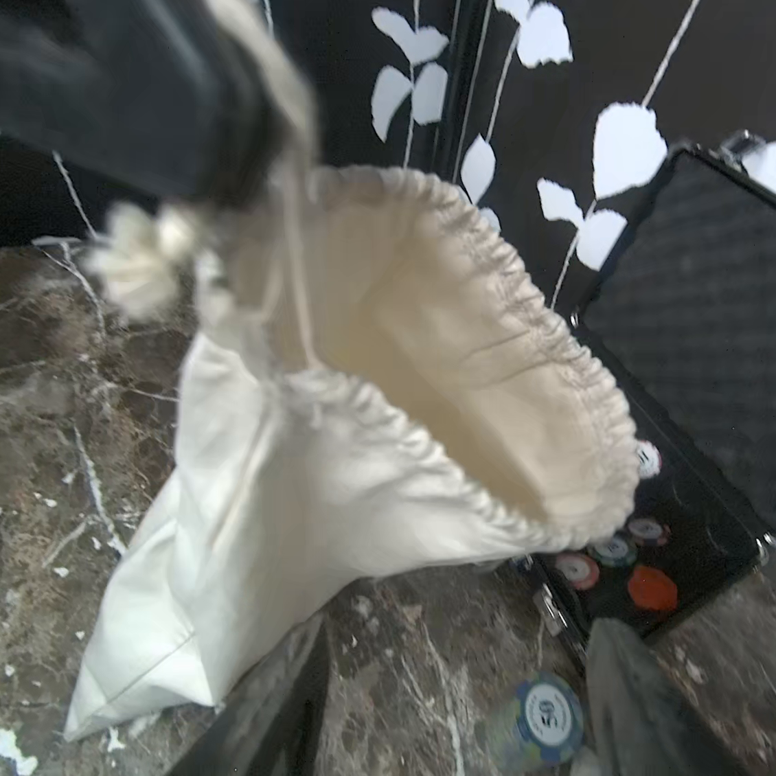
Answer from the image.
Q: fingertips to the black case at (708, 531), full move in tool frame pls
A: Right by 0.234 m, down by 0.222 m, forward by 0.261 m
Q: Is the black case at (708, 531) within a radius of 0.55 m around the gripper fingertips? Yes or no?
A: Yes
